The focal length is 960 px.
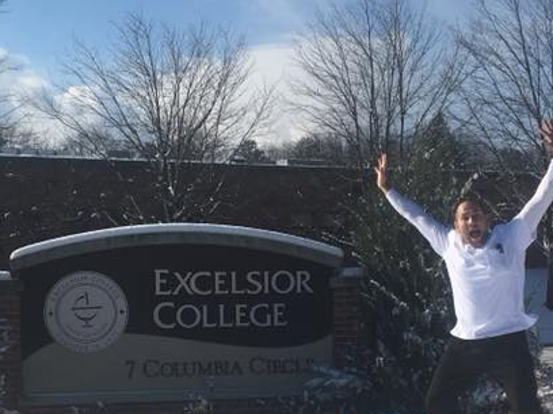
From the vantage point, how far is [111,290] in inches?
337

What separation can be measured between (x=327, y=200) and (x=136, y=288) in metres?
22.2

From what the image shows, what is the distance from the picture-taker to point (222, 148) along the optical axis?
91.1ft

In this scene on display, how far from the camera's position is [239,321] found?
28.6 feet

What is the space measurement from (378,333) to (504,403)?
1567 mm

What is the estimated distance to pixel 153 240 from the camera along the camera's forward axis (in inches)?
338

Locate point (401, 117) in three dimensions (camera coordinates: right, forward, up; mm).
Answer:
(3494, 27106, 2476)

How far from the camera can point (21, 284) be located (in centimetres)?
843

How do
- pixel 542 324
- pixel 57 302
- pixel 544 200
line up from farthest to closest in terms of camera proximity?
pixel 542 324 → pixel 57 302 → pixel 544 200

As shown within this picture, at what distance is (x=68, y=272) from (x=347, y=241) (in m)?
3.30

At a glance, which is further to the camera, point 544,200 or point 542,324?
point 542,324

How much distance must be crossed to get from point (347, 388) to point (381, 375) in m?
0.32

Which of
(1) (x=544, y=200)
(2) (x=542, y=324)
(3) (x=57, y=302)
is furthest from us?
(2) (x=542, y=324)

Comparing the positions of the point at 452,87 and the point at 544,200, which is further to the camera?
the point at 452,87

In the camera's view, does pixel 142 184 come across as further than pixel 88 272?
Yes

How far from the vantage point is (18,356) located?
8341 mm

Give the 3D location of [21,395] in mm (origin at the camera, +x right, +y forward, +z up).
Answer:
(-2239, 8318, -1655)

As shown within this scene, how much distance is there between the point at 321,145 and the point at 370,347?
2201 cm

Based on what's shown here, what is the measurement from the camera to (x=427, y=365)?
8.00 meters

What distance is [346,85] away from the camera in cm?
2748

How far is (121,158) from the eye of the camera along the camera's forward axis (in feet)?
91.9

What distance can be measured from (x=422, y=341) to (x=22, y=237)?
71.9 ft

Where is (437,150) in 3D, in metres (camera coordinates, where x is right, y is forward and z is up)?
(1.44, 8.70, 0.50)
